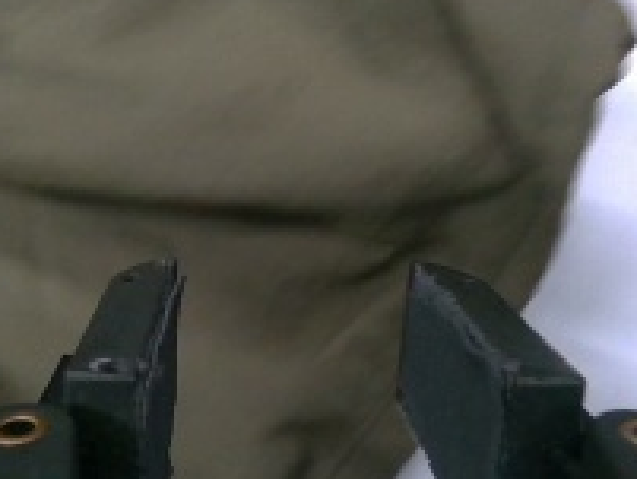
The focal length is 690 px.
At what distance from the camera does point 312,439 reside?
0.13 metres

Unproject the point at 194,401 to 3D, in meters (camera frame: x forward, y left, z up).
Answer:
(0.137, 0.025, -0.033)

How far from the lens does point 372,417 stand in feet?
0.44

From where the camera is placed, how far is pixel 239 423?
0.435 feet

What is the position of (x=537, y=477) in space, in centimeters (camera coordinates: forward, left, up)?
(7.5, -2.3, -2.5)

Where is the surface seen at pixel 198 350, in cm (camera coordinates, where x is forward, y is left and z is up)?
(14.5, 2.6, -2.4)

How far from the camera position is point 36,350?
0.497ft

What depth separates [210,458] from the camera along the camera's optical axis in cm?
12.7

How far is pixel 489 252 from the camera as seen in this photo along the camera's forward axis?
148 millimetres

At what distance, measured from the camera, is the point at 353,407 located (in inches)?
5.27

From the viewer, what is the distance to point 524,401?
0.07 metres

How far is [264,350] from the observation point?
14.5 centimetres
